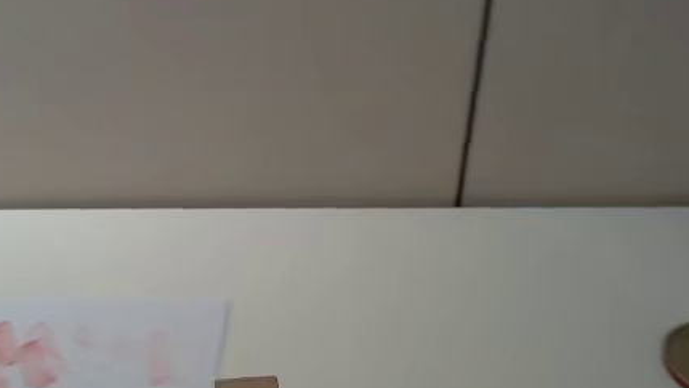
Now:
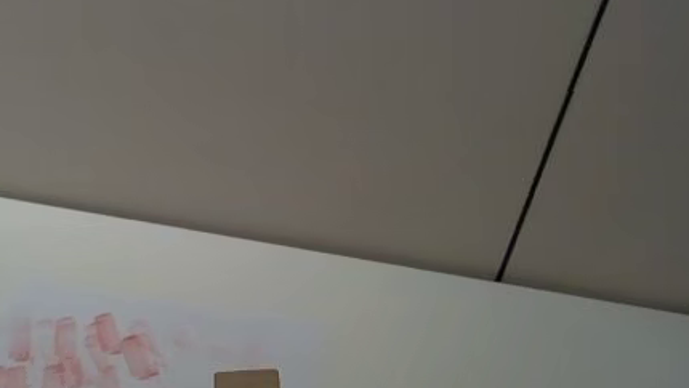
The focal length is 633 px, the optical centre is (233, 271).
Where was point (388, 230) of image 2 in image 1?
[311, 171]
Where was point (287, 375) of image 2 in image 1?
[204, 354]
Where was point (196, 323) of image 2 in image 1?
[101, 312]
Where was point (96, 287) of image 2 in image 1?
out of view
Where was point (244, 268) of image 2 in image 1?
[157, 243]
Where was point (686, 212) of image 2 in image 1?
[640, 86]
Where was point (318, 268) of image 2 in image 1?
[240, 228]
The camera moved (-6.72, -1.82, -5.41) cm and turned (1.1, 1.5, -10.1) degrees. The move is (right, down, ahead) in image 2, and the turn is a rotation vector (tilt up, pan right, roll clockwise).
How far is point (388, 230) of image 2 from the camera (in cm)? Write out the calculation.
Match in image 1: (311, 171)
Lens distortion: small
Without the rotation = (311, 171) rotated by (-1.1, -1.5, 10.1) degrees = (309, 197)
Parallax in x = 309 - 388 = -79 px
Pixels from centre = 309 - 233 = 76 px
Depth = (focal length * move right - pixels from centre * move ahead) / parallax = (633 * (-6.72) - 76 * (-5.41)) / (-79) = (-4253.76 - (-411.16)) / (-79) = -3842.6 / (-79) = 48.6 cm
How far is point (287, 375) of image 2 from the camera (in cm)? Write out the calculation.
Match in image 1: (204, 354)
Lens distortion: small
Without the rotation = (204, 354) rotated by (-1.1, -1.5, 10.1) degrees = (172, 359)
Parallax in x = 172 - 287 = -115 px
Pixels from centre = 172 - 233 = -61 px
Depth = (focal length * move right - pixels from centre * move ahead) / parallax = (633 * (-6.72) - (-61) * (-5.41)) / (-115) = (-4253.76 - 330.01) / (-115) = -4583.77 / (-115) = 39.9 cm
